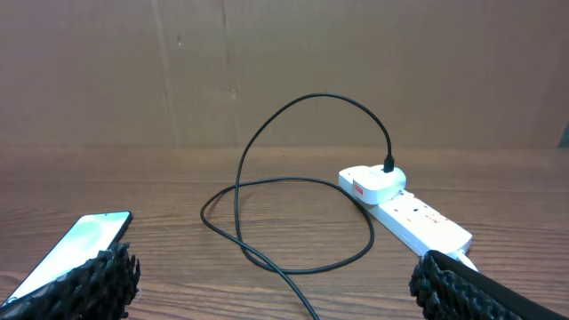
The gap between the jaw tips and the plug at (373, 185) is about 0.309 m.
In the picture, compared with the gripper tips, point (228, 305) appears lower.
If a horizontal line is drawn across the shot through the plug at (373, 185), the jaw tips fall below it.
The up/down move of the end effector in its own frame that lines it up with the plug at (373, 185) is 0.118 m down.
